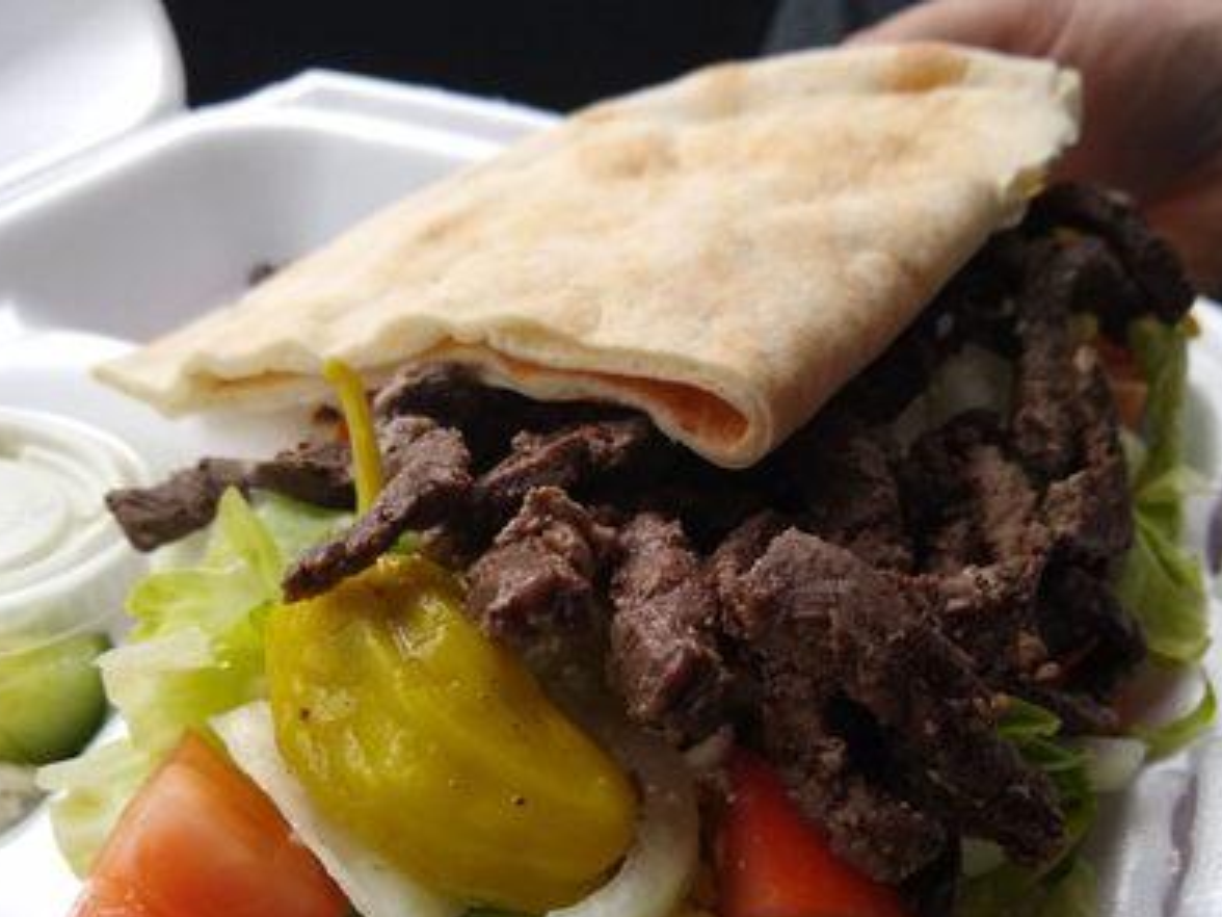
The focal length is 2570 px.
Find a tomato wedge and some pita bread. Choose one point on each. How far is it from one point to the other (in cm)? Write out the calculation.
Tomato wedge: pixel (197, 893), depth ≈ 26.7 cm
Pita bread: pixel (662, 251), depth ≈ 32.4 cm
Gap across the image ≈ 8.9 cm
Depth gap = 32.4 − 26.7 = 5.7 cm
Distance = √(gap across the image² + depth gap²) = √(8.9² + 5.7²) = 10.6 cm
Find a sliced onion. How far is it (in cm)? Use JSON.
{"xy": [338, 846], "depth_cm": 26.6}
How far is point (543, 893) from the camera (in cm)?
26.2
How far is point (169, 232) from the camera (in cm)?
44.7
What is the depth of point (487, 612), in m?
0.263
